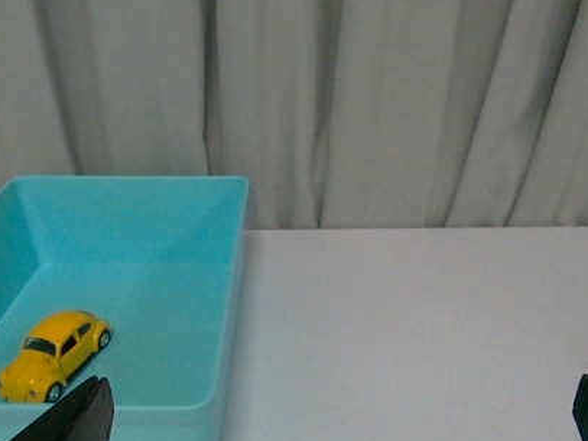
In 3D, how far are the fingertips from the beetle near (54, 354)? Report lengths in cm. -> 36.8 centimeters
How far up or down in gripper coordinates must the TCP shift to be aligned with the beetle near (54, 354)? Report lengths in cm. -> down 20.1 centimeters
